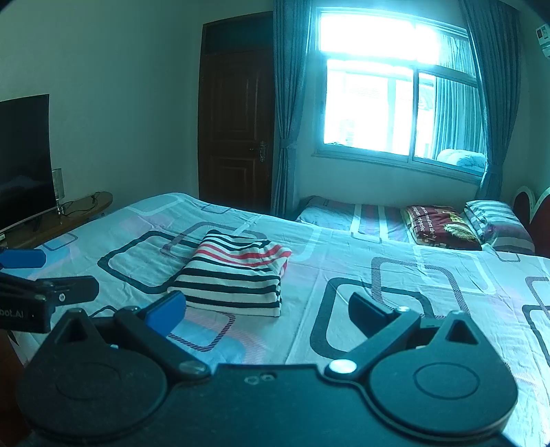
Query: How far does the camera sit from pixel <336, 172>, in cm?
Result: 212 cm
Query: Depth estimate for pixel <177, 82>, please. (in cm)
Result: 206 cm
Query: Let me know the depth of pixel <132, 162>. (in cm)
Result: 190 cm
